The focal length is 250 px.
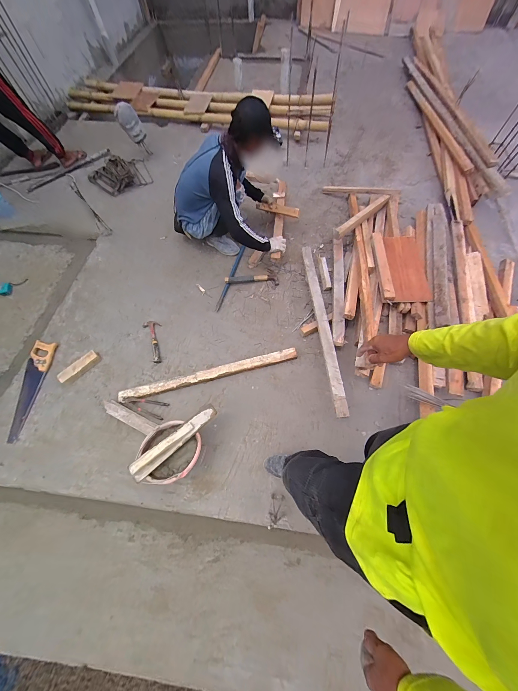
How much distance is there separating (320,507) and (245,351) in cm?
98.3

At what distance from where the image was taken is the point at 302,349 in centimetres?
142.3

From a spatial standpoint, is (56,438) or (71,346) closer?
(56,438)

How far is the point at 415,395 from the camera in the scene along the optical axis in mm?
1113

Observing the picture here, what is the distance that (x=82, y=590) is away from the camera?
107.9cm

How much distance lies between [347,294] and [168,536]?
145.1 centimetres

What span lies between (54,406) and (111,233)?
131.0 centimetres

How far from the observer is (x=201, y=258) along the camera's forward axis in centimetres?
174.2

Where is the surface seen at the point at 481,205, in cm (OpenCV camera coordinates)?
(163.2, -102.5, 175.5)

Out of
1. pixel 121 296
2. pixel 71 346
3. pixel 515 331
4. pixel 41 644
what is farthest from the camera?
pixel 121 296

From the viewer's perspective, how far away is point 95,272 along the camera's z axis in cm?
183.1

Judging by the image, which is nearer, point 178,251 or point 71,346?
point 71,346

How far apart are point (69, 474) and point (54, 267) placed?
1.465 meters

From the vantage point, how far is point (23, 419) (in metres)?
1.353

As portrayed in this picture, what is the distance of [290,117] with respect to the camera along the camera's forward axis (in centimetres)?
215.5

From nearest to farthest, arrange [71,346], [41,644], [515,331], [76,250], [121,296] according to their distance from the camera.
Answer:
[515,331] < [41,644] < [71,346] < [121,296] < [76,250]

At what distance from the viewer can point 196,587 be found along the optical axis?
1.049 metres

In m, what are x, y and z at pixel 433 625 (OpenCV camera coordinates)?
(0.194, 0.308, 0.274)

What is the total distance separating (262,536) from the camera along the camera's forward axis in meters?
1.093

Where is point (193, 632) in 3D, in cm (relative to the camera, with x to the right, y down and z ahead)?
(-24.6, 110.9, 100.0)

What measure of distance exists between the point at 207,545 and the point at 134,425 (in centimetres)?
62.6

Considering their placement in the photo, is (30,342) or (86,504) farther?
(30,342)

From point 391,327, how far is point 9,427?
6.850 feet
